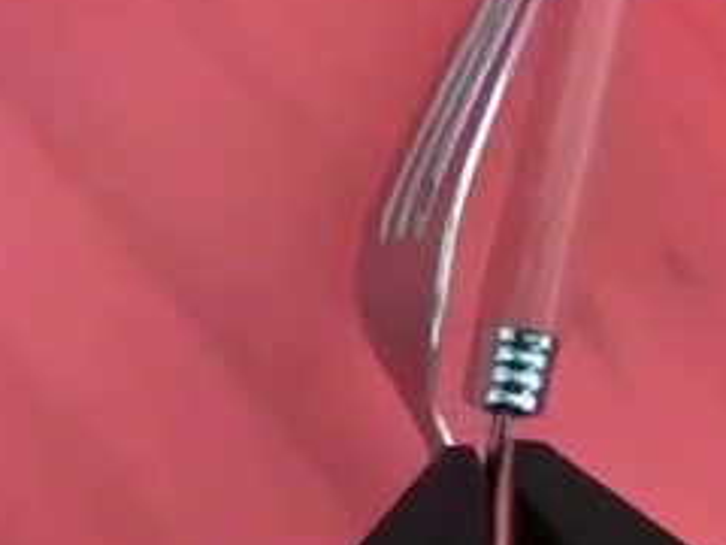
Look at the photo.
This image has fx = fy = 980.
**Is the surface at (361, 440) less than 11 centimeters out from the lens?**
nope

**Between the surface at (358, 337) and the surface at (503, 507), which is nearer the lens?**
surface at (503, 507)

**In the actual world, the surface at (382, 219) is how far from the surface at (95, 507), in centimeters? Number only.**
6.3

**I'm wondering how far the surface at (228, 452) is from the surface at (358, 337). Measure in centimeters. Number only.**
2.7

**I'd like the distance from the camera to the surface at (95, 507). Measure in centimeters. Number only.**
15.1

